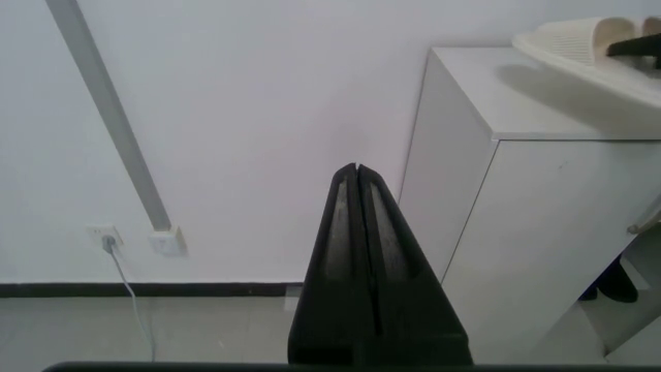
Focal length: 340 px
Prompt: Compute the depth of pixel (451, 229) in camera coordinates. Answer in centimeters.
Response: 45 centimeters

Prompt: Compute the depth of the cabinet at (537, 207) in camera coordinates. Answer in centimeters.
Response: 39 centimeters

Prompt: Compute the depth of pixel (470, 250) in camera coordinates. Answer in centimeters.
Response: 44 centimeters

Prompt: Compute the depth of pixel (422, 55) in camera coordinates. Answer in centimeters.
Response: 55 centimeters

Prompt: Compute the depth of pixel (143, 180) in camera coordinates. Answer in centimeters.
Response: 68 centimeters

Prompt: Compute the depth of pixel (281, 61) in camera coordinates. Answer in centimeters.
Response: 55 centimeters

